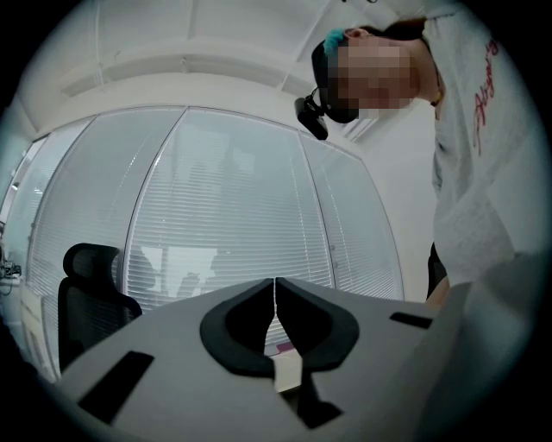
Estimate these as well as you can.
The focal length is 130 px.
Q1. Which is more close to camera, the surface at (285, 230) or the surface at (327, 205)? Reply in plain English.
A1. It's the surface at (285, 230).

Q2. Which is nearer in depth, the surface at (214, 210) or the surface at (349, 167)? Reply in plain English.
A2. The surface at (214, 210) is in front.

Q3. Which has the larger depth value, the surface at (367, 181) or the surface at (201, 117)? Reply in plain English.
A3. The surface at (367, 181) is further away.

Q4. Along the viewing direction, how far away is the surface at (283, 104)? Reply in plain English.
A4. The depth is 54.4 in.

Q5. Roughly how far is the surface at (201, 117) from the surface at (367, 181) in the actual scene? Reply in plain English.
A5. They're about 74.8 in apart.

